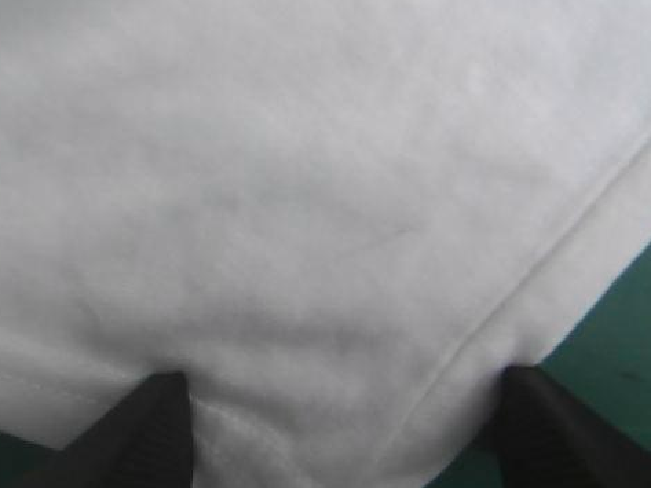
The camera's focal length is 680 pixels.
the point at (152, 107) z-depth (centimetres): 9.7
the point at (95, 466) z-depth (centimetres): 8.7
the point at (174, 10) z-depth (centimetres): 9.2
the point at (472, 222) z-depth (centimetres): 10.4
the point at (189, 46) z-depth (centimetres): 9.4
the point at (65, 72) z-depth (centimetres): 9.4
